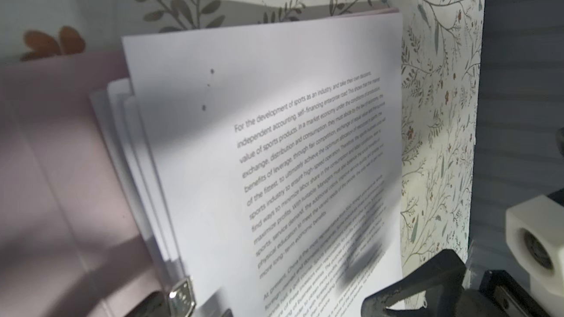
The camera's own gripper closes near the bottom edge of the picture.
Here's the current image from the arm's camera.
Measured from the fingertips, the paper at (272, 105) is 86 millimeters away.
